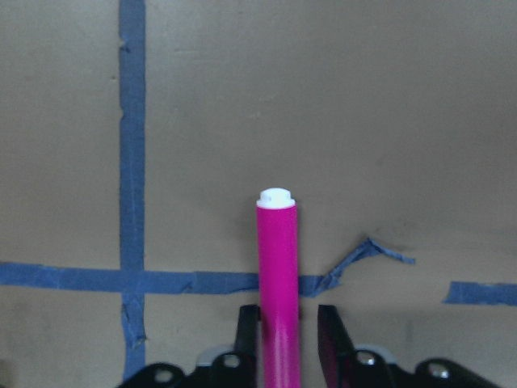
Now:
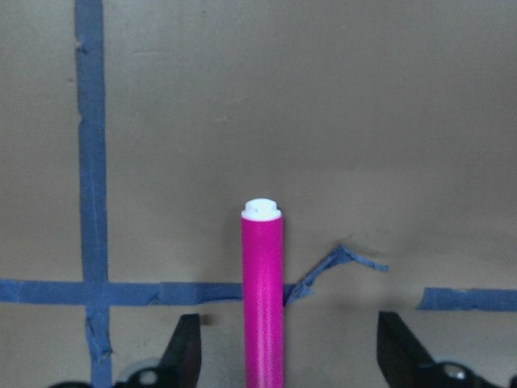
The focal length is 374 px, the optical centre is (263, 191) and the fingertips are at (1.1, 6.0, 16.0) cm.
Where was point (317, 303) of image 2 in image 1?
[344, 295]
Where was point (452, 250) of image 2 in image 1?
[479, 245]
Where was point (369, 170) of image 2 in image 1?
[396, 165]
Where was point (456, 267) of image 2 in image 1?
[483, 262]
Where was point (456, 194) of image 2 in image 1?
[482, 190]
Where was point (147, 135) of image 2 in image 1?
[184, 130]
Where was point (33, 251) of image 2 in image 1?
[74, 240]
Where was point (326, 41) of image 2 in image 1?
[357, 40]
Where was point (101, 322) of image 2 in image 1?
[136, 309]
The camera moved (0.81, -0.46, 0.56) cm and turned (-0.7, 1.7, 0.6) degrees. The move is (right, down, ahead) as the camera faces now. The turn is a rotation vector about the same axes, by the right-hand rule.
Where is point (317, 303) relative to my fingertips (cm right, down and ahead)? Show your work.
Match in image 1: (344, 295)
Lens distortion: small
Without the rotation = (344, 295) rotated by (0.7, -1.7, -0.6) degrees = (333, 289)
Disparity in x = 333 − 317 = 16 px
Pixels from centre = 333 − 263 = 70 px
Depth = (focal length × move right − pixels from centre × move ahead) ÷ disparity = (374 × 0.81 − 70 × 0.56) ÷ 16 = (302.94 − 39.2) ÷ 16 = 263.74 ÷ 16 = 16.5 cm
Right of the camera = (x − centre x) × depth ÷ focal length = (317 − 263) × 16.5 ÷ 374 = 2.4 cm
Down from the camera = (y − centre y) × depth ÷ focal length = (303 − 191) × 16.5 ÷ 374 = 4.9 cm
Offset = (right, down, depth) − fingertips = (2.4, 4.9, 16.5) − (1.1, 6.0, 16.0) = (1.3, -1.1, 0.5) cm
Between the fingers? maybe
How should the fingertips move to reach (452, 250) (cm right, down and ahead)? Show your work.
Match in image 1: (479, 245)
Lens distortion: small
Without the rotation = (479, 245) rotated by (0.7, -1.7, -0.6) degrees = (465, 237)
Disparity in x = 465 − 452 = 13 px
Pixels from centre = 465 − 263 = 202 px
Depth = (focal length × move right − pixels from centre × move ahead) ÷ disparity = (374 × 0.81 − 202 × 0.56) ÷ 13 = (302.94 − 113.12) ÷ 13 = 189.82 ÷ 13 = 14.6 cm
Right of the camera = (x − centre x) × depth ÷ focal length = (452 − 263) × 14.6 ÷ 374 = 7.4 cm
Down from the camera = (y − centre y) × depth ÷ focal length = (250 − 191) × 14.6 ÷ 374 = 2.3 cm
Offset = (right, down, depth) − fingertips = (7.4, 2.3, 14.6) − (1.1, 6.0, 16.0) = (6.3, -3.7, -1.4) cm
Between the fingers? no
